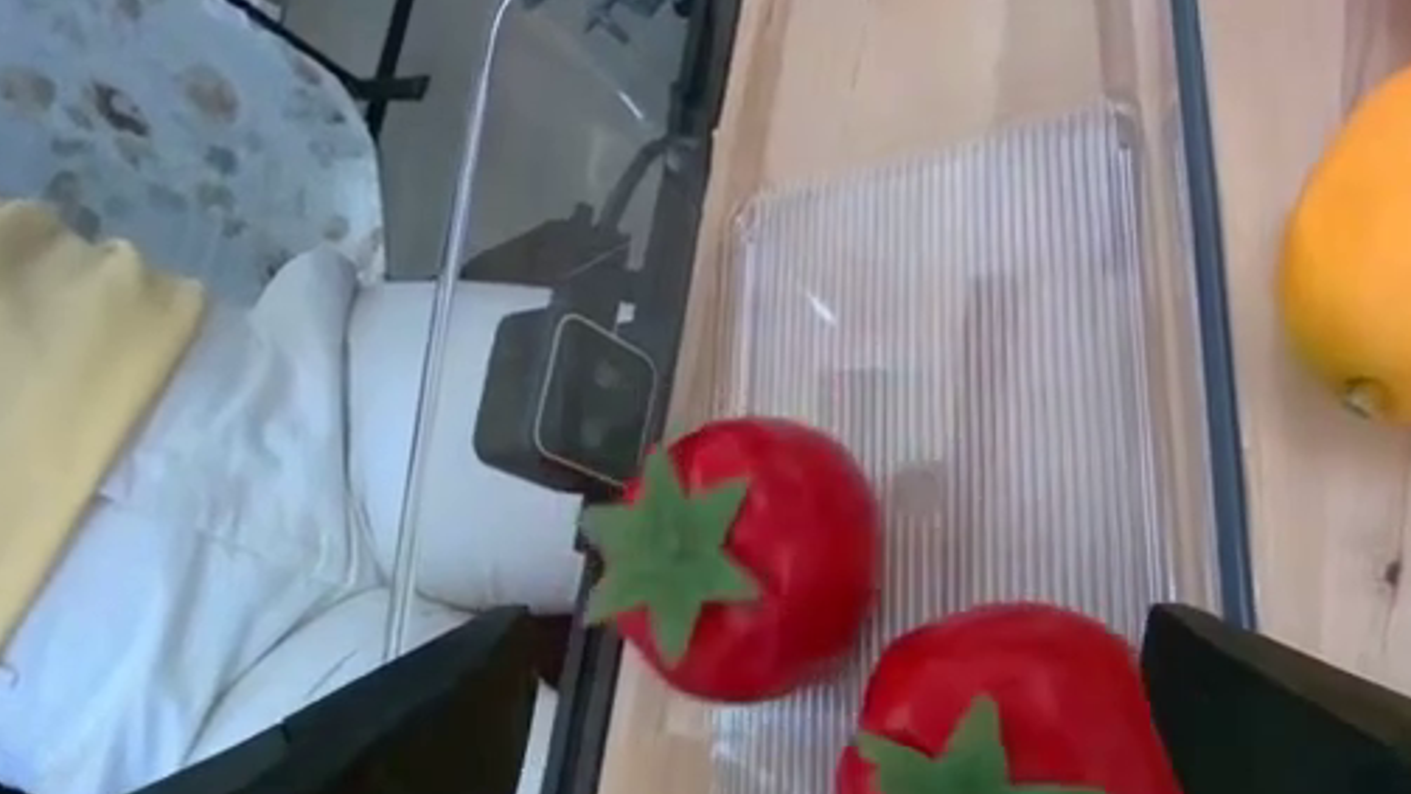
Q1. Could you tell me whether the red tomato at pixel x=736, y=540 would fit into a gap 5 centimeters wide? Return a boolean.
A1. False

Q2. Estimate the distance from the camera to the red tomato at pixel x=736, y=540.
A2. 19.5 centimeters.

